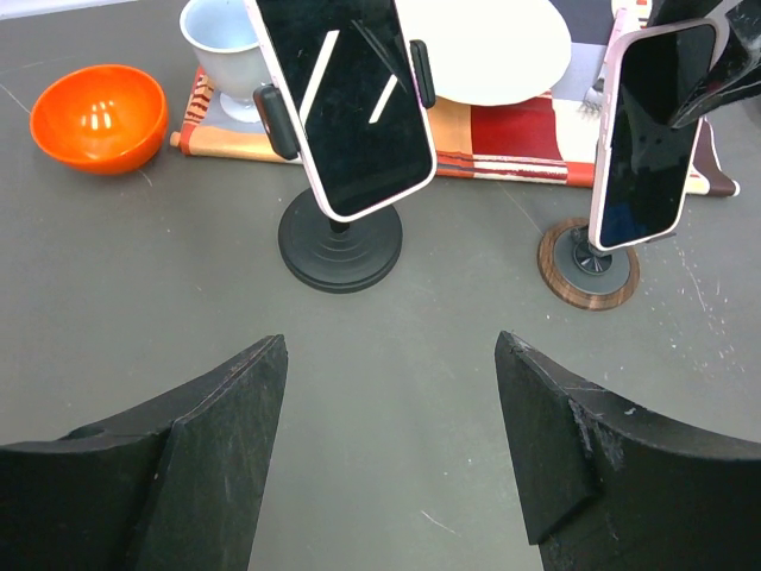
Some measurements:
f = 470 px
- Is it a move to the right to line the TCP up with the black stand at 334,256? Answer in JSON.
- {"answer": false}
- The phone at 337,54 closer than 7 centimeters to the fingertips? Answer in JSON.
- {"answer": false}
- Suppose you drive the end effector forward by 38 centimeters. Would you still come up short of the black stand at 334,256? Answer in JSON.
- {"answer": false}
